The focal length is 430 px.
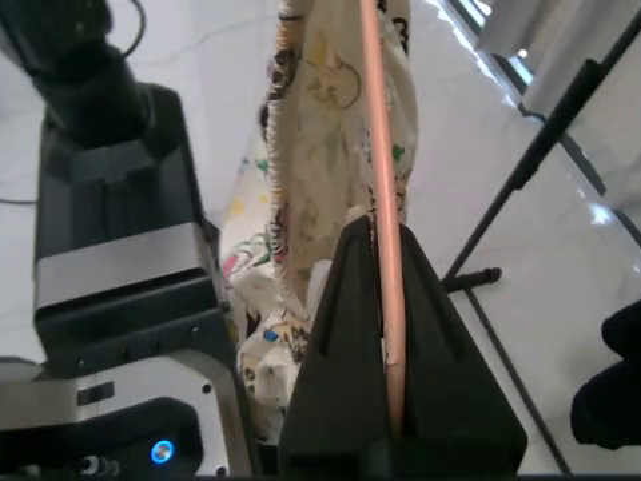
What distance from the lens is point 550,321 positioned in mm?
1243

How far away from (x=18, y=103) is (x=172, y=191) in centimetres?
139.4

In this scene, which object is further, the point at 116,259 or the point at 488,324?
the point at 488,324

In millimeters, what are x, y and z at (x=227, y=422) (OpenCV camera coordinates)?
(-71, 139, 331)

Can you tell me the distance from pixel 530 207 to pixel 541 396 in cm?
67.5

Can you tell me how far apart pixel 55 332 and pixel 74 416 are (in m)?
0.080

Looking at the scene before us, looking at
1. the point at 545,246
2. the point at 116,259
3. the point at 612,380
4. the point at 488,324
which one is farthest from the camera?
the point at 545,246

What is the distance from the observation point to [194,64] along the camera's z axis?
1702 mm

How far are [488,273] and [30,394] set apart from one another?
3.938 ft

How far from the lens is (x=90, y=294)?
0.371 metres

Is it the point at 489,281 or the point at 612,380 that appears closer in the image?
the point at 612,380

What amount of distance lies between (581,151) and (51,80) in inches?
69.73

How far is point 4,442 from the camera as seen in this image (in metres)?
0.253

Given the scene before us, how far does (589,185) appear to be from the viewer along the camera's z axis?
1.576 metres

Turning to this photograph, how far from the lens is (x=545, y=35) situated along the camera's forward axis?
1.700m

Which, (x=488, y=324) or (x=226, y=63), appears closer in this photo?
(x=488, y=324)

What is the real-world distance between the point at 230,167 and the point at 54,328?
3.641 feet

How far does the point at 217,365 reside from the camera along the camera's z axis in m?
0.361

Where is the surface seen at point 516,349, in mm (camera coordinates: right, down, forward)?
(548, 304, 1182)

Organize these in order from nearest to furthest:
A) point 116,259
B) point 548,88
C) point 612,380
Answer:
point 116,259
point 612,380
point 548,88

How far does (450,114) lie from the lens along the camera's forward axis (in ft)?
5.703

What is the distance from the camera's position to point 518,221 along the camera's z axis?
4.781ft

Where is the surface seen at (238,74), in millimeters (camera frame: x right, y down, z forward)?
(-322, -656, 1706)
